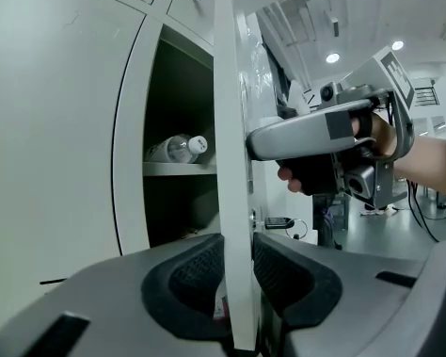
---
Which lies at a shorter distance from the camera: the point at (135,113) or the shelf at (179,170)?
The point at (135,113)

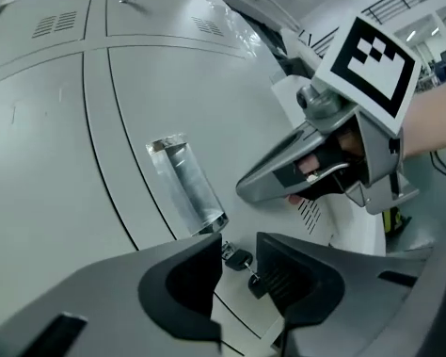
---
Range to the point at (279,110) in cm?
26.5 cm

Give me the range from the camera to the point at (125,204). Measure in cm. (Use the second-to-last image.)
13.4 cm

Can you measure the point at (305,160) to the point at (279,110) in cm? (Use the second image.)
22.3 cm

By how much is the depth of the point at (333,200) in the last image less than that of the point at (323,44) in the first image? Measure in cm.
287.0 cm

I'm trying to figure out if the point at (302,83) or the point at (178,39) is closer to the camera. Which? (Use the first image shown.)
The point at (178,39)

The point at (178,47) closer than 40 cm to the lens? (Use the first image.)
Yes

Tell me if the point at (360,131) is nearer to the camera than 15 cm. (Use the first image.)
Yes

